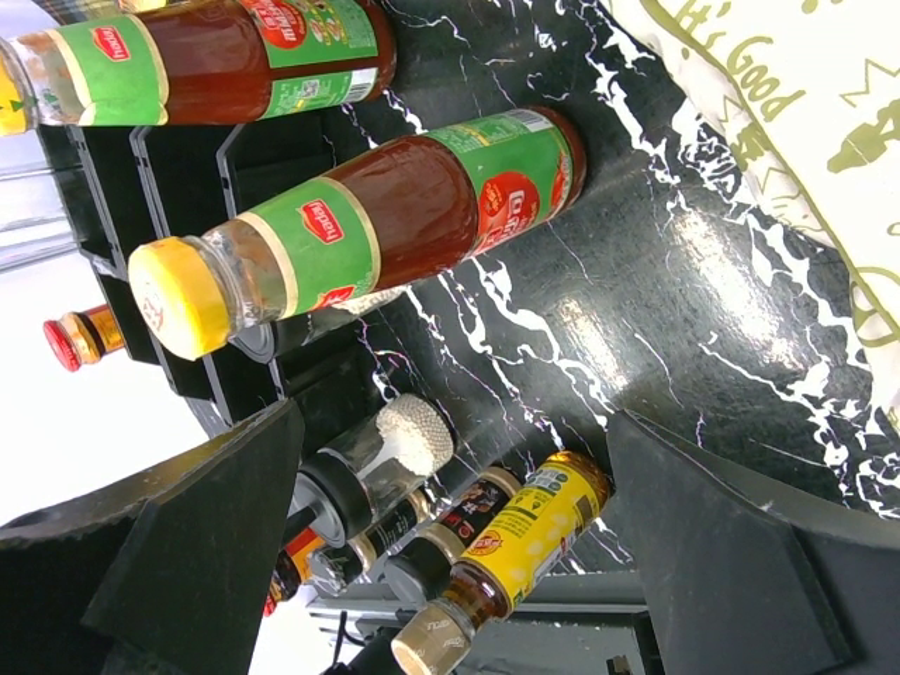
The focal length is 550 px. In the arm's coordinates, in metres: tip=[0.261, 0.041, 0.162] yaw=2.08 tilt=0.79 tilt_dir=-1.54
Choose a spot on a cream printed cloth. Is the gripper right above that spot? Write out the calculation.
Cream printed cloth: at (795, 78)
Where the gripper would land: (677, 257)
Error right in the image: about 0.038 m
Error up in the image: about 0.077 m
Image right, in the arm's axes = (cos(yaw), sin(yaw)) = (cos(2.08), sin(2.08)) = (-0.487, 0.873)
Image up, in the arm's axes = (-sin(yaw), cos(yaw)) = (-0.873, -0.487)
Move = error right * image right + error up * image up = 0.038 * (-0.487, 0.873) + 0.077 * (-0.873, -0.487) = (-0.086, -0.004) m
New position = tip + move = (0.261, 0.041) + (-0.086, -0.004) = (0.175, 0.037) m
Distance to move = sqrt((-0.086)^2 + (-0.004)^2) = 0.086 m
Lined up (within 0.02 m)? 0.086 >= 0.02, so no
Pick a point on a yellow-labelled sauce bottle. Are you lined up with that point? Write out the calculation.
Yellow-labelled sauce bottle: at (564, 495)
Where the gripper would land: (677, 257)
Error right in the image: about -0.024 m
Error up in the image: about -0.137 m
Image right, in the arm's axes = (cos(yaw), sin(yaw)) = (cos(2.08), sin(2.08)) = (-0.487, 0.873)
Image up, in the arm's axes = (-sin(yaw), cos(yaw)) = (-0.873, -0.487)
Move = error right * image right + error up * image up = -0.024 * (-0.487, 0.873) + (-0.137) * (-0.873, -0.487) = (0.131, 0.046) m
New position = tip + move = (0.261, 0.041) + (0.131, 0.046) = (0.392, 0.087) m
Distance to move = sqrt(0.131^2 + 0.046^2) = 0.139 m
Lined up (within 0.02 m)? 0.139 >= 0.02, so no
